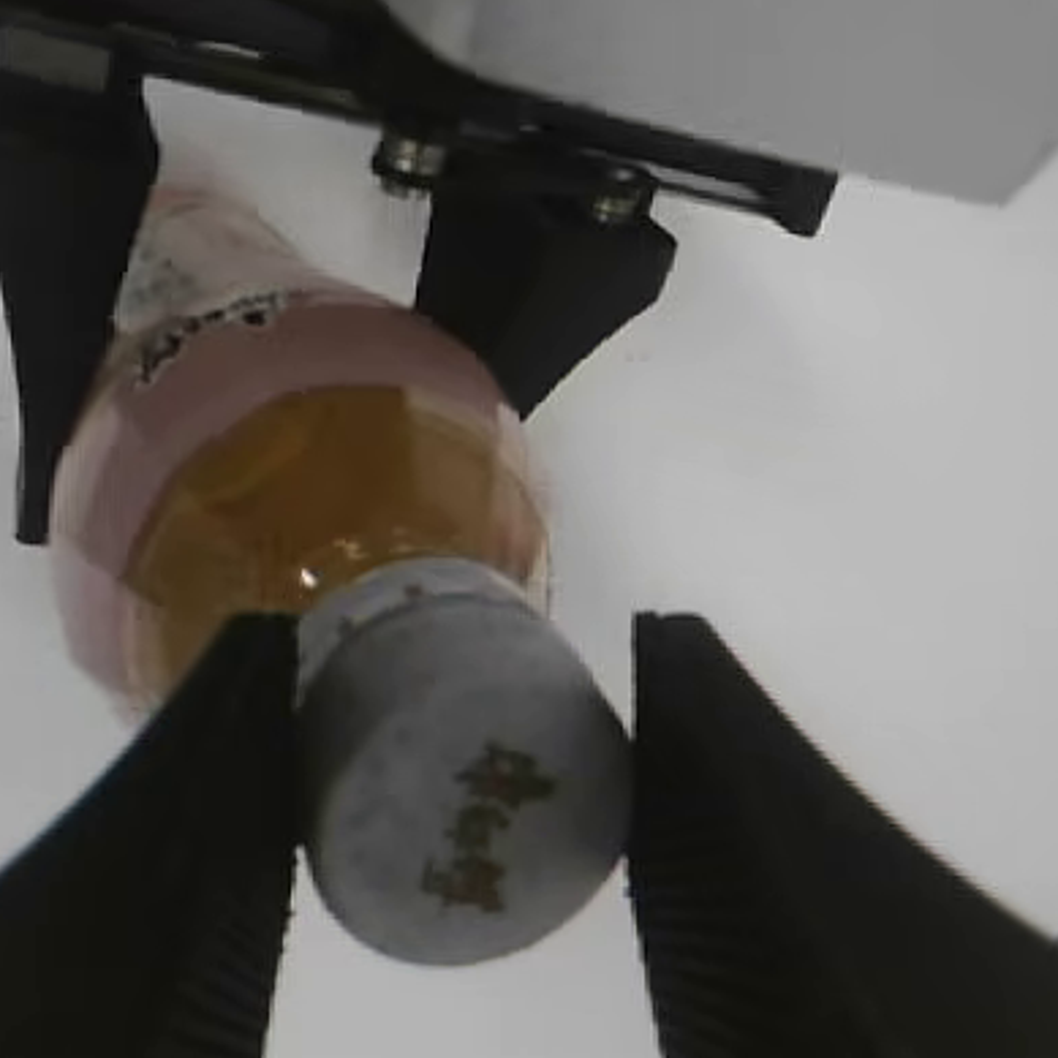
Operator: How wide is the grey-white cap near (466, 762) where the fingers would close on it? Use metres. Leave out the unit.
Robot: 0.027
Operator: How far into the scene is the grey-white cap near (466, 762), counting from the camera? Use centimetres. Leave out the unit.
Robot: 10.7
